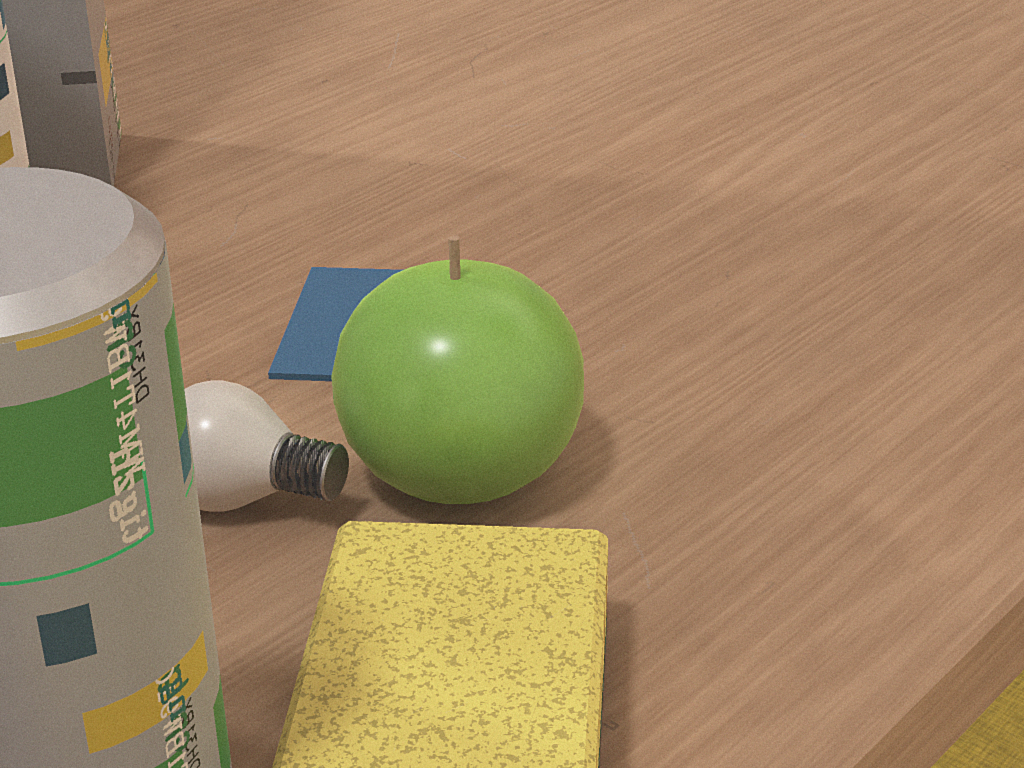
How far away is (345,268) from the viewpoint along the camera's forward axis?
53.7 centimetres

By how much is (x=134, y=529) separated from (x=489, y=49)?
46.2 centimetres

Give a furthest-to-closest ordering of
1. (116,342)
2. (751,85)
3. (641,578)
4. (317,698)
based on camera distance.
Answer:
(751,85)
(641,578)
(317,698)
(116,342)

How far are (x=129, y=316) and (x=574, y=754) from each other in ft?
0.393

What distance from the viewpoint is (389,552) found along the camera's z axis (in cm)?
37.2

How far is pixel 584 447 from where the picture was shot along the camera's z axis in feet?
1.491

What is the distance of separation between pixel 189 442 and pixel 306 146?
352mm

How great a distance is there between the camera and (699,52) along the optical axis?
69.5cm

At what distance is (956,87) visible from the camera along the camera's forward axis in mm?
661

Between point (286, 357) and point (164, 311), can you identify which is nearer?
point (164, 311)

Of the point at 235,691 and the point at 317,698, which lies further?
the point at 235,691

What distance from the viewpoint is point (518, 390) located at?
403 mm

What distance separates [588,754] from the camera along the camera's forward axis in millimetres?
320

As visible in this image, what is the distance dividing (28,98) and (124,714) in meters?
0.334

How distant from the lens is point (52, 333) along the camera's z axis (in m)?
0.244

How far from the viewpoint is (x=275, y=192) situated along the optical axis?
1.933 ft

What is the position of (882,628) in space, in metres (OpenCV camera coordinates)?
(0.081, 0.054, 0.391)

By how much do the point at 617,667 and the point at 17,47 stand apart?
0.988 ft

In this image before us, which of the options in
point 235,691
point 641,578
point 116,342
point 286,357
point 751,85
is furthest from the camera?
point 751,85

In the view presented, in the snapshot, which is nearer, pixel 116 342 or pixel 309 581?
pixel 116 342

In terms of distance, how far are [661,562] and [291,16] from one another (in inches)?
15.69

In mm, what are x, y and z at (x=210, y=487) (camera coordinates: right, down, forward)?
(-70, 24, 416)

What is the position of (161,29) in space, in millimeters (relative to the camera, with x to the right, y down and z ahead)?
(-143, -144, 726)
